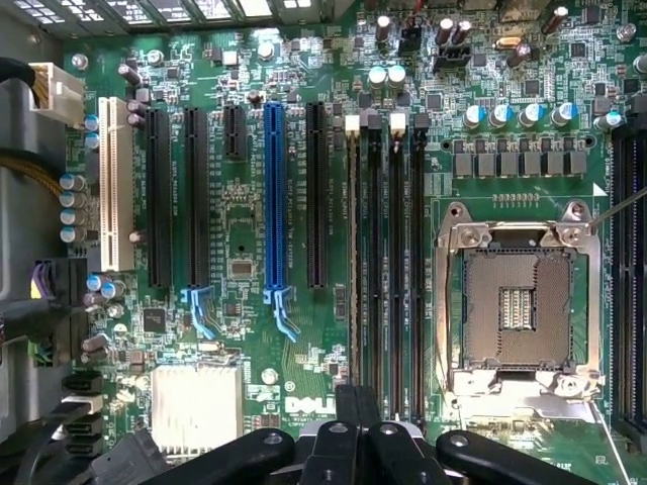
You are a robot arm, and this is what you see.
Give the depth of the point at (373, 295) relative to the camera. Use cm. Format: JSON
Answer:
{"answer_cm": 19.6}
In the actual world, the point at (246, 374) is how far from the point at (240, 127) (cm)? Format: JSON
Answer:
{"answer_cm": 12.5}
If I'm looking through this camera, how far away is the point at (366, 31) (cm)? Format: JSON
Answer:
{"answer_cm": 19.7}
From where this photo was taken, how far away is the point at (246, 374) (cm)? Format: JSON
Answer:
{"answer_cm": 20.6}
distance from camera to the point at (111, 207) (cm)? Format: JSON
Answer:
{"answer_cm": 19.6}
What's the depth to the point at (509, 50) (cm)? Format: JSON
Answer:
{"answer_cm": 19.0}
What's the spatial distance between the point at (509, 50) and the point at (366, 31) (cm)? Format: JSON
Answer:
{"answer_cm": 7.0}
What's the camera's distance to the point at (597, 438) (cm)? Format: JSON
Answer:
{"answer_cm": 19.0}
